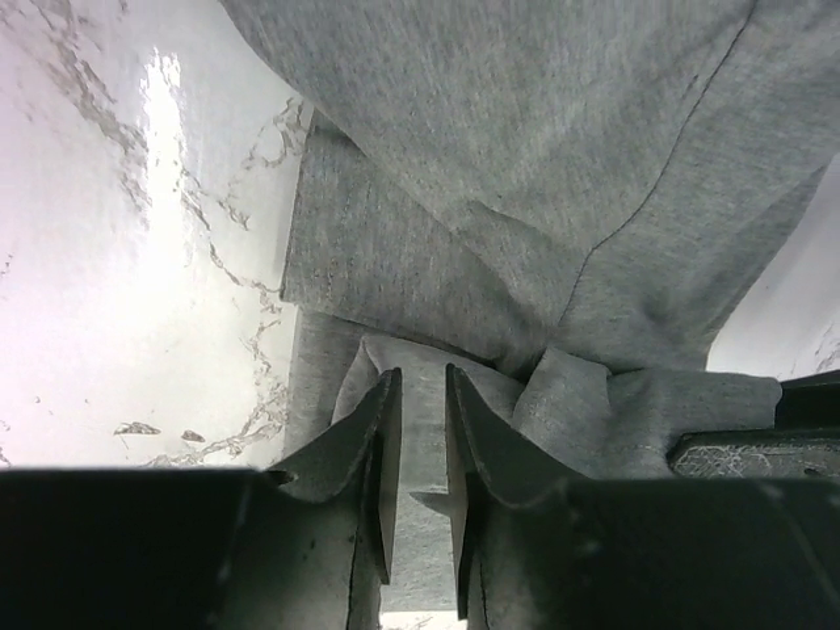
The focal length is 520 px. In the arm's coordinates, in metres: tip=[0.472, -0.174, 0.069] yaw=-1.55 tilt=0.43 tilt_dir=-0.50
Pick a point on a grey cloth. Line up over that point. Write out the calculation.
Grey cloth: at (549, 189)
Going straight down, the gripper lands at: (392, 302)
Offset right in the image: about 0.053 m
Offset up in the image: about 0.043 m
Image right, in the arm's axes = (cos(yaw), sin(yaw)) = (cos(-1.55), sin(-1.55)) = (0.021, -1.000)
Image up, in the arm's axes = (-sin(yaw), cos(yaw)) = (1.000, 0.021)
Move = offset right * image right + offset up * image up = 0.053 * (0.021, -1.000) + 0.043 * (1.000, 0.021) = (0.044, -0.052) m
Goal = tip + move = (0.472, -0.174) + (0.044, -0.052) = (0.516, -0.226) m
Length of the move = sqrt(0.044^2 + (-0.052)^2) = 0.068 m
Lined up to begin with (within 0.02 m)? 0.068 >= 0.02, so no
